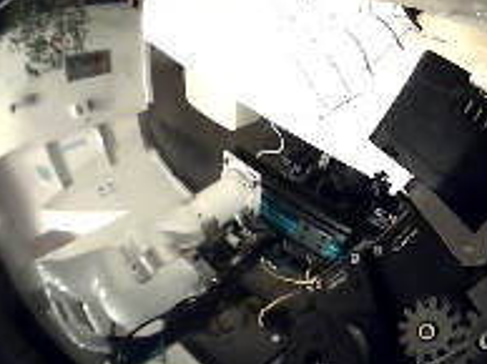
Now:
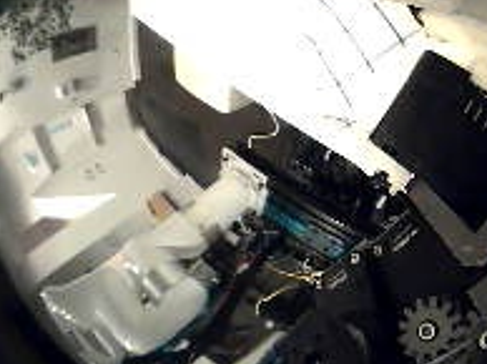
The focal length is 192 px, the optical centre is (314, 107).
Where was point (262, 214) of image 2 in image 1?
[259, 214]
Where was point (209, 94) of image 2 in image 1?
[217, 111]
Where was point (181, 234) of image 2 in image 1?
[180, 222]
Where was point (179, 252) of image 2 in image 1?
[177, 239]
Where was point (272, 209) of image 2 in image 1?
[269, 209]
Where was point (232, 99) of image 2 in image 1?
[238, 115]
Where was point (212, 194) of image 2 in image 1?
[211, 191]
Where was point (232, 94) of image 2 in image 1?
[238, 110]
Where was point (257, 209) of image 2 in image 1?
[254, 208]
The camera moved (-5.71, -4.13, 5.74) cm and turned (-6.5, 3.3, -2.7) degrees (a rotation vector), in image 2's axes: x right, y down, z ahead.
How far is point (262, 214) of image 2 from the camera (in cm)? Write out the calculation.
In image 1: (259, 214)
Lens distortion: too large to triangulate
Depth by eye ≈ 44.3 cm
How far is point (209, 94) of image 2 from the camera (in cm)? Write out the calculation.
In image 1: (217, 111)
Lens distortion: too large to triangulate
Depth by eye ≈ 97.4 cm
